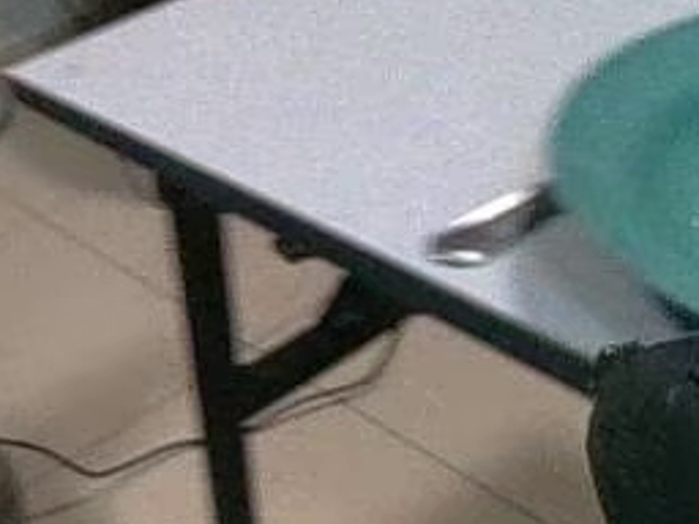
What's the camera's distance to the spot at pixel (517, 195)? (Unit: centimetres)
36.2cm
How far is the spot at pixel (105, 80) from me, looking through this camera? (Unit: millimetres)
497mm
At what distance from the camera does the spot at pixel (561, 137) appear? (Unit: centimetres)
35.0cm
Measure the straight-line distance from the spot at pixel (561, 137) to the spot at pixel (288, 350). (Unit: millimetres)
334mm
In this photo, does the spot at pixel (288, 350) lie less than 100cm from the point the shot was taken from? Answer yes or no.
yes
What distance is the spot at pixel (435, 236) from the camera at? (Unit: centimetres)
35.6cm
